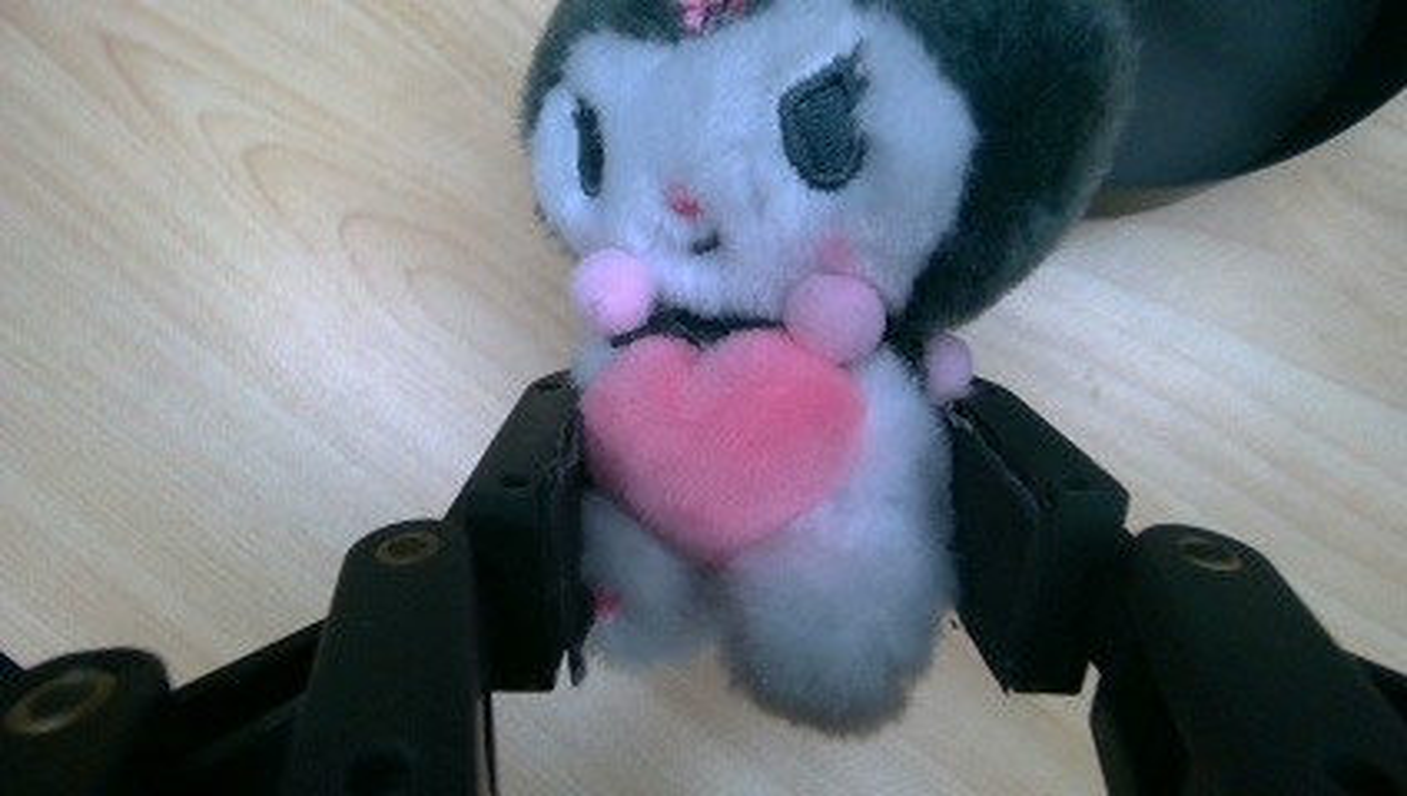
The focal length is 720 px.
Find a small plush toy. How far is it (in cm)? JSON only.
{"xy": [817, 160], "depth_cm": 6.9}
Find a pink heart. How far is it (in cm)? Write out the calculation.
Position in the image: (725, 422)
Endpoints: (625, 349), (812, 503)
Size in the image = √((812 - 625)² + (503 - 349)²) = 242 px
Actual size ≈ 2.6 cm
Depth = focal length × actual size / size in the image = 720 × 2.6 / 242 = 7.7 cm
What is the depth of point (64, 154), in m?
0.180
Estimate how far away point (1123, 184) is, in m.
0.173
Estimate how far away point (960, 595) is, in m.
0.085
